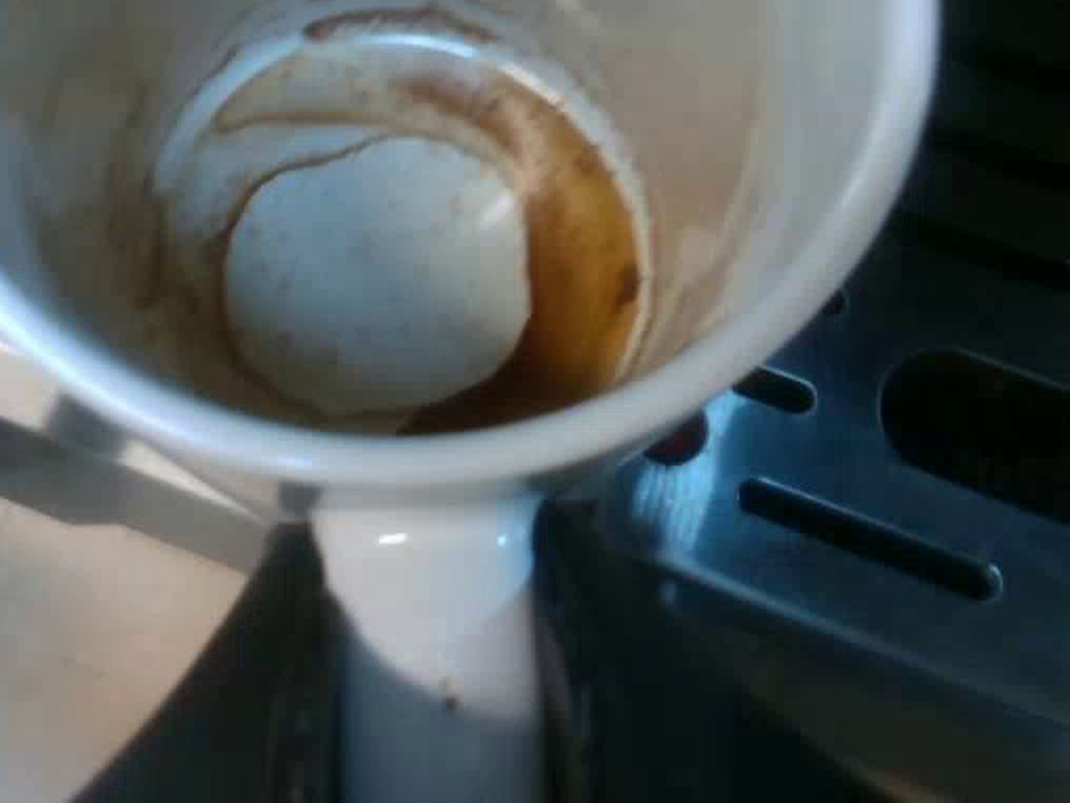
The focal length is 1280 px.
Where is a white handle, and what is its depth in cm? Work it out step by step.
Position in the image: (430, 582)
Edge pixels: (346, 651), (534, 647)
Apparent span = √((534 - 346)² + (651 - 647)²) = 188 px
Real span ≈ 1.4 cm
Distance = focal length · real span / apparent span = 1280 · 1.4 / 188 = 9.5 cm
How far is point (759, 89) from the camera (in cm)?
12.5
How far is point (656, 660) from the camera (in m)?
0.086
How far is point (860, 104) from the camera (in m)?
0.100
